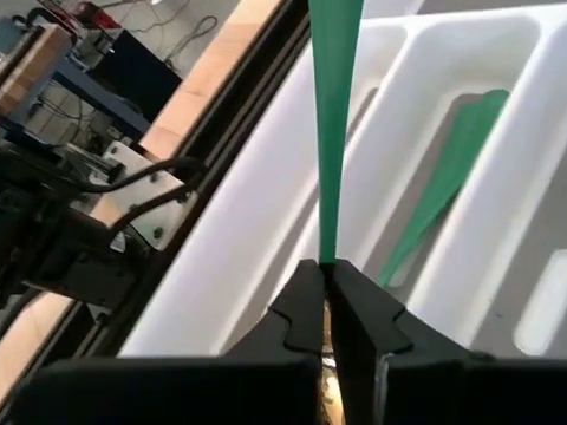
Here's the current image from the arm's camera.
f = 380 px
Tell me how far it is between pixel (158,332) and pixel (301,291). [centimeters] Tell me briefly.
14.6 cm

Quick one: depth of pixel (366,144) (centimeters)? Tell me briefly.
Depth: 17.8 cm.

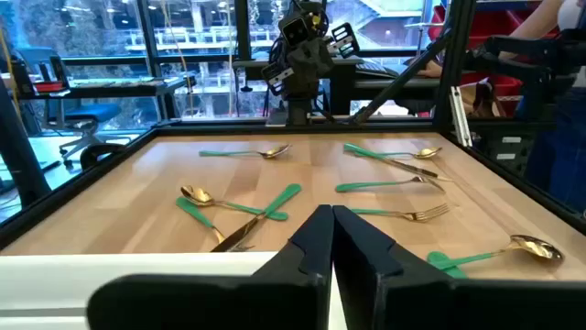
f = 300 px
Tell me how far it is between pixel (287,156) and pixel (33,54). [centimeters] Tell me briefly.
232.2 cm

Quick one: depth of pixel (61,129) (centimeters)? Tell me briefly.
Depth: 267.6 cm.

